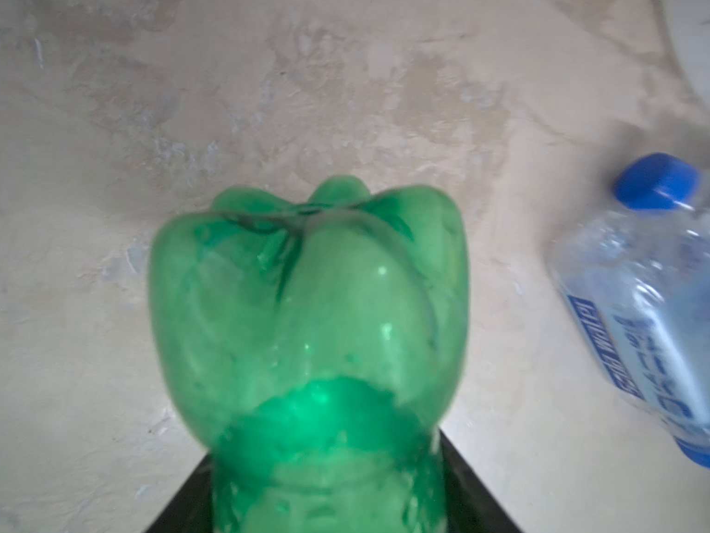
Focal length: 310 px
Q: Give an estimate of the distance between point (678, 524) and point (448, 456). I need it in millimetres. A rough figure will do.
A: 333 mm.
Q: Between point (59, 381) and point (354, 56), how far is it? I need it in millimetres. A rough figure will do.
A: 219 mm.
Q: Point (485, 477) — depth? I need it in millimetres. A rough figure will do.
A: 220 mm.
